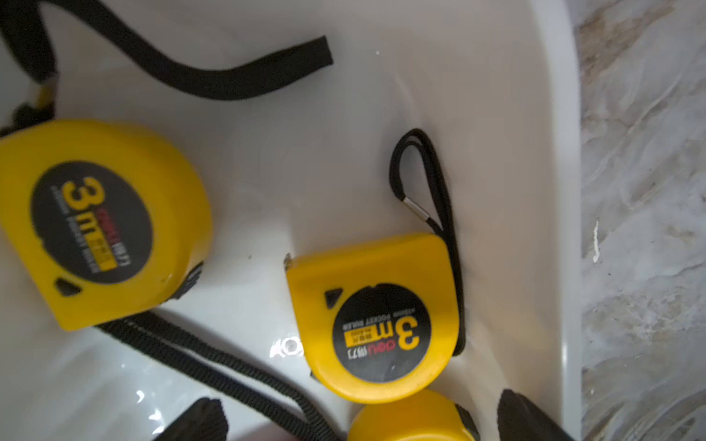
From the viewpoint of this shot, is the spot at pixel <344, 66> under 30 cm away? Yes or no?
yes
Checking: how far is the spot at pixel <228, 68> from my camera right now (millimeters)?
110 mm
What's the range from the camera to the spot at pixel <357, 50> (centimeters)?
11.3 cm
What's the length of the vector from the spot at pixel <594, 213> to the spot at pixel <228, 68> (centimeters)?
15.5 cm
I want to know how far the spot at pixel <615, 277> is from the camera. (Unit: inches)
5.7 in
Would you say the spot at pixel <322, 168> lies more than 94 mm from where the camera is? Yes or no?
yes
